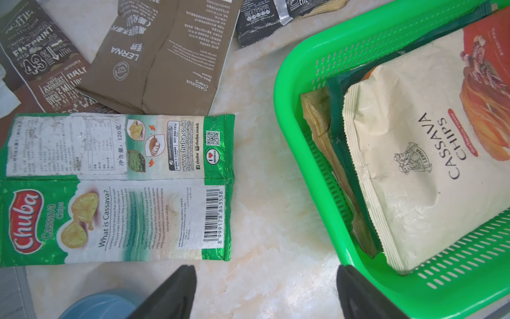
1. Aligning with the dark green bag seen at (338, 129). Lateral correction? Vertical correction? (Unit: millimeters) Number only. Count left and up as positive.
(-90, 31)
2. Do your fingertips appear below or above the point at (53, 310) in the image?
above
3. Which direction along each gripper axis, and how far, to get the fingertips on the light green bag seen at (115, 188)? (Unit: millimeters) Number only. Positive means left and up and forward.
(184, -37, 129)
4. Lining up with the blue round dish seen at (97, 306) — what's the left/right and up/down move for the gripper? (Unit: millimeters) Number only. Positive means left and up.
(191, -141)
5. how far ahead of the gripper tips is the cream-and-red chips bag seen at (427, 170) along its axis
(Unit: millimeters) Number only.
90
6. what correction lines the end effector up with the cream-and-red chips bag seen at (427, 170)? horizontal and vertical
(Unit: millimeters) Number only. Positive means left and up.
(-162, 8)
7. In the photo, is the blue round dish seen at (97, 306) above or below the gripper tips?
below
